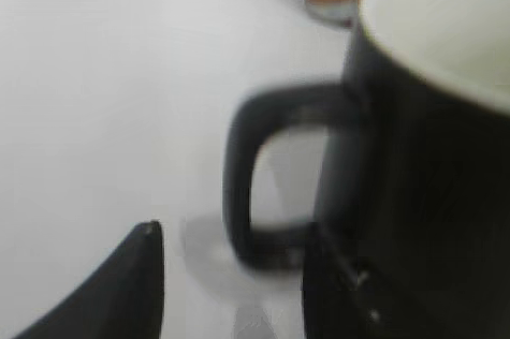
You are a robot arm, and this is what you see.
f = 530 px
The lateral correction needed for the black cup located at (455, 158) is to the right.
